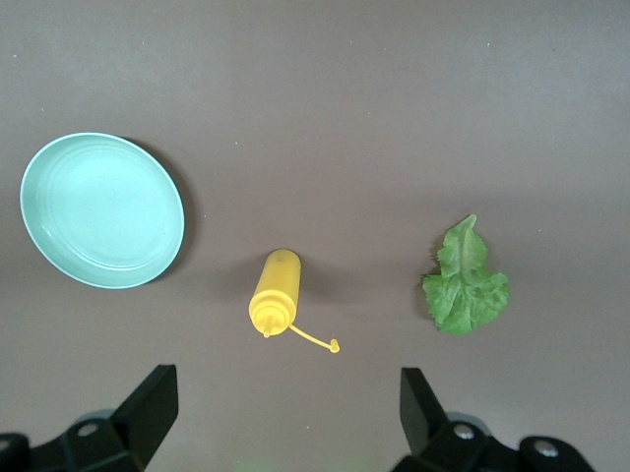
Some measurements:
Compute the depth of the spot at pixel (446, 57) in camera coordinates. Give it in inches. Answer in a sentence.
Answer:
That's 17.4 inches.
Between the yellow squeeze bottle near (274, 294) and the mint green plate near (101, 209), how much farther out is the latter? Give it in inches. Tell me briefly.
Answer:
Something like 4.1 inches.
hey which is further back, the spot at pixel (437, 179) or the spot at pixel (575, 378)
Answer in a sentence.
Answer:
The spot at pixel (575, 378) is farther.
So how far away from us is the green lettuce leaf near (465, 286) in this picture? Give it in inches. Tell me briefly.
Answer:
20.4 inches or so.
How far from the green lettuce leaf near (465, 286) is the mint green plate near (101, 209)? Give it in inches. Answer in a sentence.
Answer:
I get 19.3 inches.
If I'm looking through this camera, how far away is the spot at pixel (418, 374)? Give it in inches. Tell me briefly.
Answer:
Somewhere near 5.5 inches.
